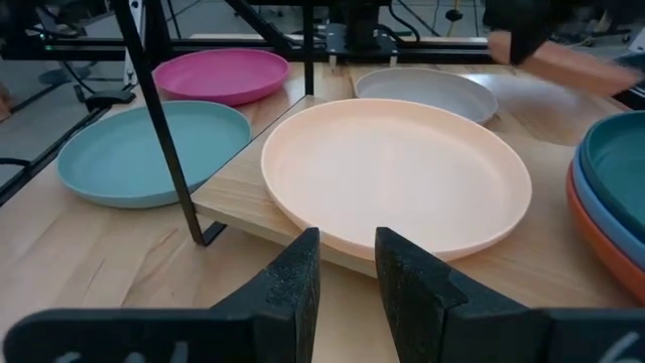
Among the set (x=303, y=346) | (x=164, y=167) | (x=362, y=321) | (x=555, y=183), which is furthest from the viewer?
(x=164, y=167)

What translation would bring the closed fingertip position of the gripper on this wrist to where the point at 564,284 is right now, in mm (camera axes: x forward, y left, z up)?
(57, -115, -33)

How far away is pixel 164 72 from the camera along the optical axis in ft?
1.55

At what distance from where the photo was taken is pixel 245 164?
25.0 cm

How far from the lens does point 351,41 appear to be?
1.861 ft

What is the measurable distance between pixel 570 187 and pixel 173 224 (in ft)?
0.90

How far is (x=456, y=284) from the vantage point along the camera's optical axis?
6.7 centimetres

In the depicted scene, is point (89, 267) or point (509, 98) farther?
point (509, 98)

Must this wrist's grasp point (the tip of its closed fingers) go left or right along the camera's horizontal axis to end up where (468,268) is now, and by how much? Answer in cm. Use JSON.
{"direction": "right", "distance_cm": 6.8}

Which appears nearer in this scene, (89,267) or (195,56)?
(89,267)

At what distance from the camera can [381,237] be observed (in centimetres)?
9.8

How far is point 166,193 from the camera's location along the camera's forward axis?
26.3 centimetres

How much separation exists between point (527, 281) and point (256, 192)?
169 millimetres

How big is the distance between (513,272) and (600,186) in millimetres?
60

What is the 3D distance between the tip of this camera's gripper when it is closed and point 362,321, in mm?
114

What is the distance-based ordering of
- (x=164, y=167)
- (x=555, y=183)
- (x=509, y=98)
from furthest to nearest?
(x=509, y=98), (x=164, y=167), (x=555, y=183)

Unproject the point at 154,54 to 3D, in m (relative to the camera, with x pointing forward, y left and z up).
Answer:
(0.539, 0.275, 0.214)

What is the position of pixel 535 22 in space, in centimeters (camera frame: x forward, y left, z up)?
(29.4, -19.5, 14.6)

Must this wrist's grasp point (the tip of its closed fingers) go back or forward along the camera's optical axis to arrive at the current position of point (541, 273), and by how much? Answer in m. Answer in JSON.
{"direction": "forward", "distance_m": 0.062}

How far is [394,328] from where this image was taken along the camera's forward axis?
8.6 cm

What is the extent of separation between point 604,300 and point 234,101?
0.40 m

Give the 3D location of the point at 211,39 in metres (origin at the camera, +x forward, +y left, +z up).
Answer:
(0.606, 0.203, 0.269)

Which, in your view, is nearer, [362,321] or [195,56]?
[362,321]

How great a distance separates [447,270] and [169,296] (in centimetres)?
19.3

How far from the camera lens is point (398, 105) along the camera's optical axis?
289 millimetres

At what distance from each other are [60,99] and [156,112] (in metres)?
2.69

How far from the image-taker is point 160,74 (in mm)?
467
